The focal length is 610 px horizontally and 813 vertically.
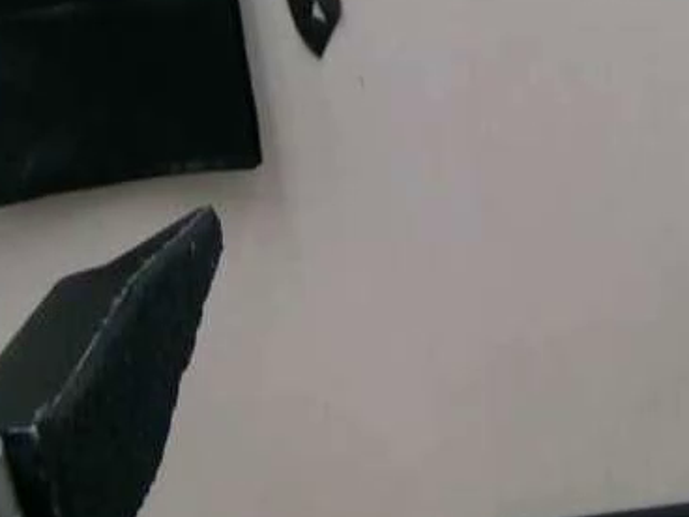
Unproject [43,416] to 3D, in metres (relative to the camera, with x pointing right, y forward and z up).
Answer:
(-0.034, 0.075, -0.014)

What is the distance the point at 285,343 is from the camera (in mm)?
627

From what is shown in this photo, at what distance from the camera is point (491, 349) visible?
607mm

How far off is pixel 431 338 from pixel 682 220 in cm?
25.6

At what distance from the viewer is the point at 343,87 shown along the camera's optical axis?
53.2cm

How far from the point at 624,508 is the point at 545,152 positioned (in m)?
0.34

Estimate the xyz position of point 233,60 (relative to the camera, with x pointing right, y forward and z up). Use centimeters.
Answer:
(-8.9, 50.3, 12.1)

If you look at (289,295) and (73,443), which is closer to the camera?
(73,443)

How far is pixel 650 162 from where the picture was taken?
525 mm

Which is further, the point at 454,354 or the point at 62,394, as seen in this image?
the point at 454,354

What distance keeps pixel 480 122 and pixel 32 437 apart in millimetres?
494

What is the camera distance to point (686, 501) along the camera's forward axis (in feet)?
2.14

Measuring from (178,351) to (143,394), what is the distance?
1.2cm

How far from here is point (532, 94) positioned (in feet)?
1.69

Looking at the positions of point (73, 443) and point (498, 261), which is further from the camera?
point (498, 261)

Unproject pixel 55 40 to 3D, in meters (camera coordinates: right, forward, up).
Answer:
(-0.232, 0.514, 0.133)

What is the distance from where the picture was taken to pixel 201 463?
2.258 feet

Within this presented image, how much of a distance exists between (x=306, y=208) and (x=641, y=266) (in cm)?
32.5

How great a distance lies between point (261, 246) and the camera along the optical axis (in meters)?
0.59

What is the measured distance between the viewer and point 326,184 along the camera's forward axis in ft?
1.85

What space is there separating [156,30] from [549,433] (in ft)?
1.58
